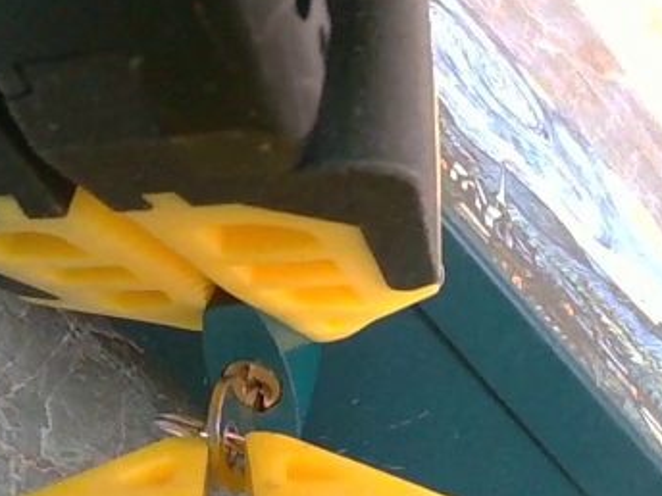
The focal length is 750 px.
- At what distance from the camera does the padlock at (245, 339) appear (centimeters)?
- 9.9cm
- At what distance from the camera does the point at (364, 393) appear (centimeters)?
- 15.4cm
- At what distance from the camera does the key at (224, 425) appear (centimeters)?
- 9.9cm
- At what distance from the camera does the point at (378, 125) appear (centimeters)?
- 5.7cm
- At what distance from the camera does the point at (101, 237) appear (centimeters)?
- 7.0cm
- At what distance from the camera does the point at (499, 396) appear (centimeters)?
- 14.4cm
